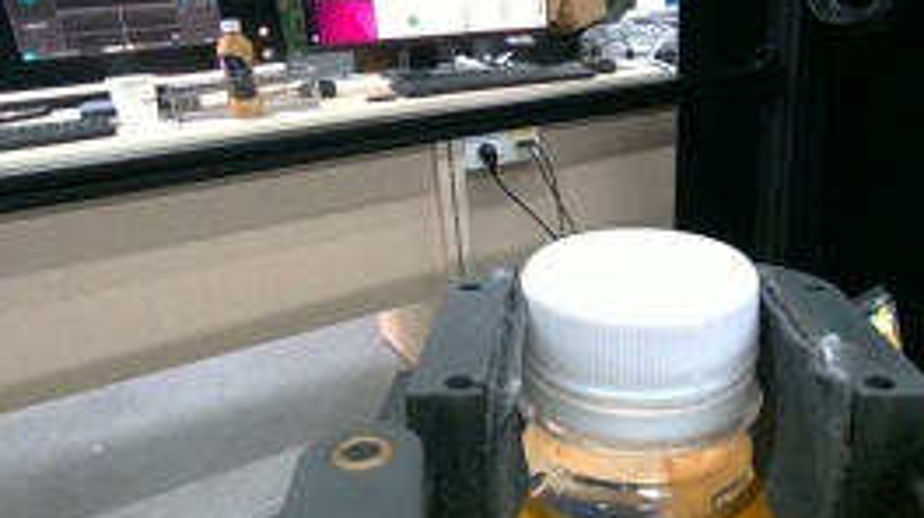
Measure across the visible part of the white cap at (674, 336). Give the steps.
True span ~ 2.8 cm
Edge pixels: (526, 336), (757, 336)
Apparent span = 757 - 526 = 231 px
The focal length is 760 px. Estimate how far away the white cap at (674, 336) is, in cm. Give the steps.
Depth = focal length * true span / apparent span = 760 * 2.8 / 231 = 9.2 cm
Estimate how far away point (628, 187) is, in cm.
174.8
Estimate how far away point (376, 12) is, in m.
1.653
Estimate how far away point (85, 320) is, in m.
1.304
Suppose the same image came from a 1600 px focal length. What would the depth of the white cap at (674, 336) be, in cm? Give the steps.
Depth = focal length * true span / apparent span = 1600 * 2.8 / 231 = 19.4 cm
